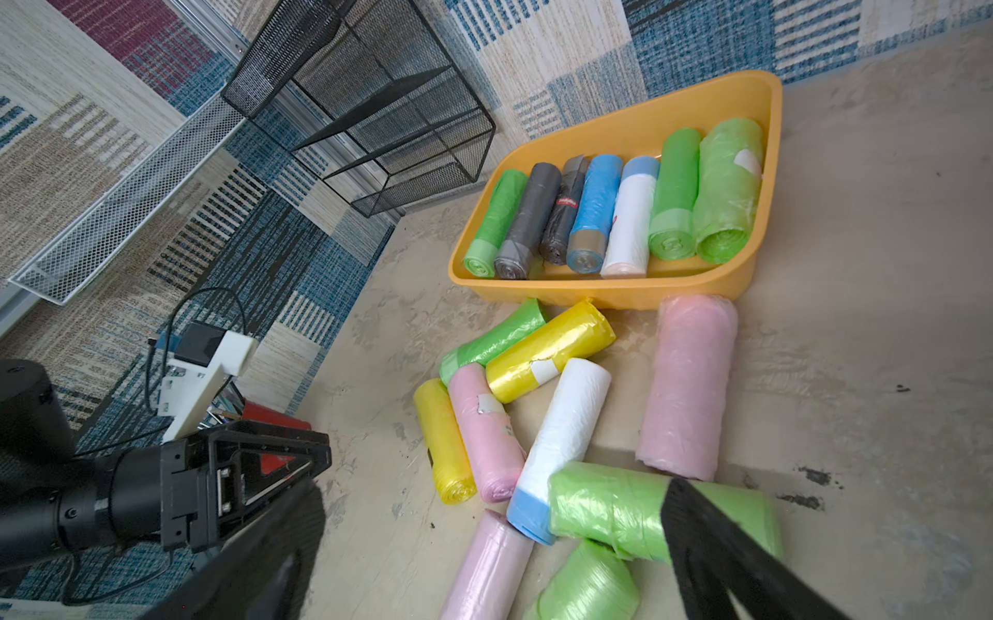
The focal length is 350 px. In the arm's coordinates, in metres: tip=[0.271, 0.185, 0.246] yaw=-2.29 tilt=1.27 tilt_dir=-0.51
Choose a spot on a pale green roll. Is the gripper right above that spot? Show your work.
Pale green roll: at (670, 229)
Going straight down, the gripper lands at: (682, 597)
Offset right in the image ≈ 0.089 m, after correcting for the viewing angle (in raw pixels, the point is left of the landing spot)
Offset up in the image ≈ 0.255 m
Image right, in the arm's axes = (cos(yaw), sin(yaw)) = (cos(-2.29), sin(-2.29)) = (-0.659, -0.752)
Image up, in the arm's axes = (-sin(yaw), cos(yaw)) = (0.752, -0.659)
Move = offset right · image right + offset up · image up = 0.089 · (-0.659, -0.752) + 0.255 · (0.752, -0.659) = (0.133, -0.235) m
Goal = tip + move = (0.271, 0.185) + (0.133, -0.235) = (0.404, -0.050) m
Length of the move = √(0.133² + (-0.235)²) = 0.270 m
Lined up (within 0.02 m)? 0.270 ≥ 0.02, so no
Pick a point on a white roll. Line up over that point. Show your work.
White roll: at (584, 382)
Going straight down, the gripper lands at: (682, 597)
Offset right in the image ≈ -0.027 m
Offset up in the image ≈ 0.144 m
Image right, in the arm's axes = (cos(yaw), sin(yaw)) = (cos(-2.29), sin(-2.29)) = (-0.659, -0.752)
Image up, in the arm's axes = (-sin(yaw), cos(yaw)) = (0.752, -0.659)
Move = offset right · image right + offset up · image up = -0.027 · (-0.659, -0.752) + 0.144 · (0.752, -0.659) = (0.126, -0.075) m
Goal = tip + move = (0.271, 0.185) + (0.126, -0.075) = (0.397, 0.110) m
Length of the move = √(0.126² + (-0.075)²) = 0.147 m
Lined up already (within 0.02 m)? 0.147 ≥ 0.02, so no
